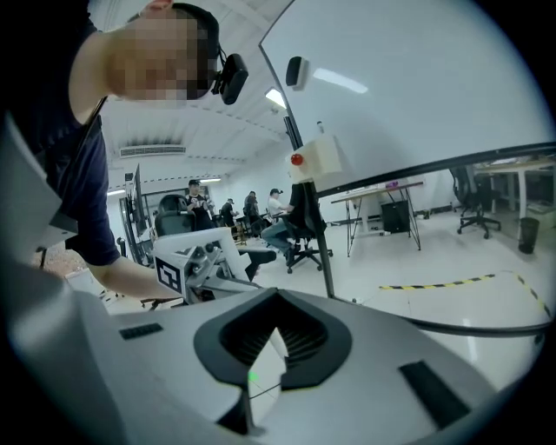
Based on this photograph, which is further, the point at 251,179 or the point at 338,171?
the point at 251,179

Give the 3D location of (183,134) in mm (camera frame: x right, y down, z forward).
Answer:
(-2001, -1877, 2176)

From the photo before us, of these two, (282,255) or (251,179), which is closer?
(282,255)

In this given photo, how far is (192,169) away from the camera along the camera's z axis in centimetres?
363.0

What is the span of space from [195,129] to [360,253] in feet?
12.254

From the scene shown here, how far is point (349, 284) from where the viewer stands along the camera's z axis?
1.045m

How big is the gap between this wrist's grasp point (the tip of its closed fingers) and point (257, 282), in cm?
162.7

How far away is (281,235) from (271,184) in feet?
9.045

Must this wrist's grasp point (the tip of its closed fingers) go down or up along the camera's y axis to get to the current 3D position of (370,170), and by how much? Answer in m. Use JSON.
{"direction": "up", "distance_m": 0.178}

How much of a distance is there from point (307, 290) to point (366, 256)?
849 millimetres

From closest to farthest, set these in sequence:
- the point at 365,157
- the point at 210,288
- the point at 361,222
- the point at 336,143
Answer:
the point at 210,288, the point at 365,157, the point at 336,143, the point at 361,222

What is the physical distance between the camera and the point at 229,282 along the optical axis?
169mm

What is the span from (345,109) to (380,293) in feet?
3.909

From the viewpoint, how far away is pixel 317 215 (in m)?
0.459

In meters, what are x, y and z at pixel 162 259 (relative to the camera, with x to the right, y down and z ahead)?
(-0.164, 0.055, 0.149)

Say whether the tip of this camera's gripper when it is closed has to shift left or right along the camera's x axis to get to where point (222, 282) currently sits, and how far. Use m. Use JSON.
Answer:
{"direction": "left", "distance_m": 0.069}

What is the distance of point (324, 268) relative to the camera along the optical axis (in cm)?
48.3

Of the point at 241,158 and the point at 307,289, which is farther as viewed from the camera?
the point at 241,158

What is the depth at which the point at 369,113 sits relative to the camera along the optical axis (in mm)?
223

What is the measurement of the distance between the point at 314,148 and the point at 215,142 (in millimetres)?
3666

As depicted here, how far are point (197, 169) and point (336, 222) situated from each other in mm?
4530

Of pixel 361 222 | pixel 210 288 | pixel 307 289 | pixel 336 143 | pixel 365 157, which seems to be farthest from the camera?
pixel 361 222

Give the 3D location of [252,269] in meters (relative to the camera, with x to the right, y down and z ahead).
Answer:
(-0.048, 0.097, 0.250)

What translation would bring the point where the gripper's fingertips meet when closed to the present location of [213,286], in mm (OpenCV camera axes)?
(-81, 38, 55)

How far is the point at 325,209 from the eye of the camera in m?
3.262

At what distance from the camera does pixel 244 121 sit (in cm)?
247.5

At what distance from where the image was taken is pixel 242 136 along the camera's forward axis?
307.2cm
